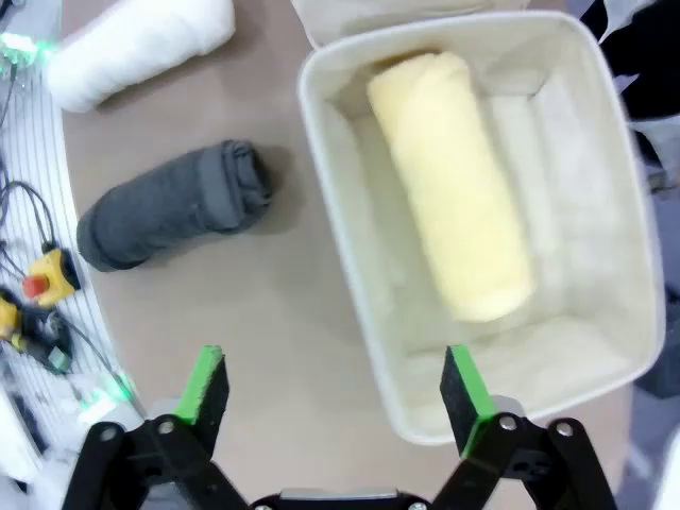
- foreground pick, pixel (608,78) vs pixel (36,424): pixel (608,78)
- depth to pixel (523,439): 9cm
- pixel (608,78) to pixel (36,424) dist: 113cm
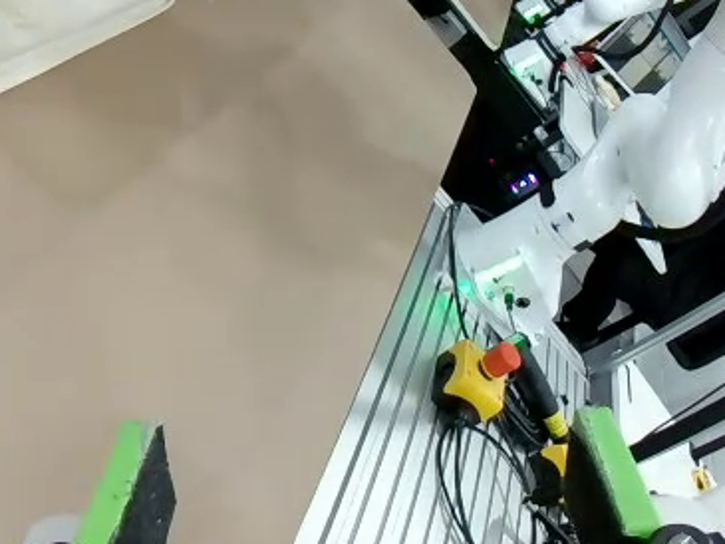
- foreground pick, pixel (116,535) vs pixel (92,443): pixel (116,535)
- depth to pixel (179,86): 54cm
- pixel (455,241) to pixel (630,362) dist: 50cm
